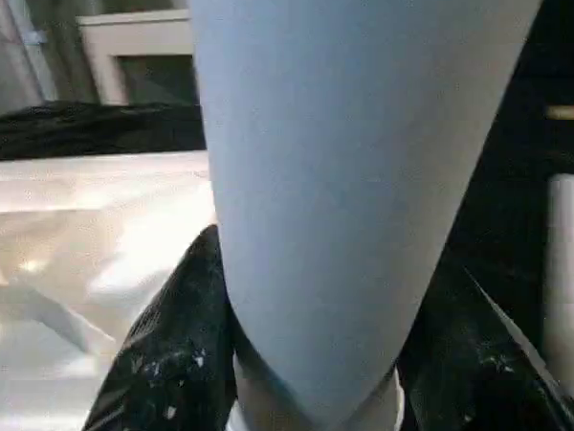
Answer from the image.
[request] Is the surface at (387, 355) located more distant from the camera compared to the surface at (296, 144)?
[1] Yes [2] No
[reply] [1] Yes
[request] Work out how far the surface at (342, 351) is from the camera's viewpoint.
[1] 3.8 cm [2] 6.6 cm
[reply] [2] 6.6 cm
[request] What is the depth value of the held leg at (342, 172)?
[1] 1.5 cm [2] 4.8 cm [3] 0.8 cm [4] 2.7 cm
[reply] [2] 4.8 cm
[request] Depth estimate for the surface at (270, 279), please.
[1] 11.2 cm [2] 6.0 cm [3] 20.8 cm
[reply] [2] 6.0 cm
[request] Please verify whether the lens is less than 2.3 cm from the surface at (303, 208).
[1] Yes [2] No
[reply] [2] No
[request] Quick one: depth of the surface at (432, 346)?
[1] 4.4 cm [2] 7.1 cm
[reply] [2] 7.1 cm
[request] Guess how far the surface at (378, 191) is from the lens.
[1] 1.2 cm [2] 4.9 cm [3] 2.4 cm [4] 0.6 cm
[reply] [2] 4.9 cm
